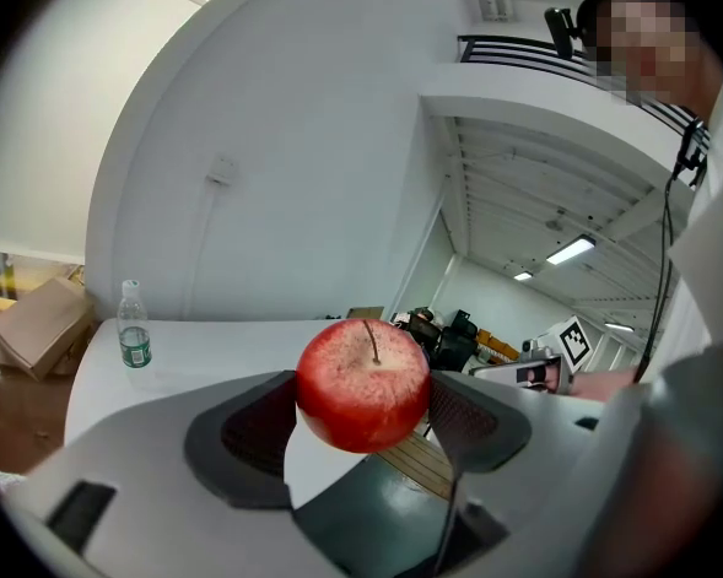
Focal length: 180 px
please estimate depth for the spot at pixel (502,136)
A) 49.9 centimeters
B) 106.7 centimeters
C) 227.9 centimeters
D) 23.4 centimeters
Answer:
B
Give me the range from the camera to the spot at pixel (514,146).
A) 216.8 centimeters
B) 152.9 centimeters
C) 107.9 centimeters
Answer:
C
distance the spot at pixel (398,301) and the spot at pixel (382,306)
A) 64.4 centimeters
B) 130.9 centimeters
C) 31.6 centimeters
Answer:
C
Camera-to-spot at pixel (382,306) range?
A) 192.8 centimeters
B) 296.2 centimeters
Answer:
A
Where along the depth axis is the spot at pixel (398,301), counting from the camera?
A) 61.3 centimeters
B) 32.7 centimeters
C) 215.6 centimeters
D) 114.9 centimeters
Answer:
C
Which is nearest the camera out of the spot at pixel (259,354) and the spot at pixel (473,312)?
A) the spot at pixel (473,312)
B) the spot at pixel (259,354)
Answer:
B
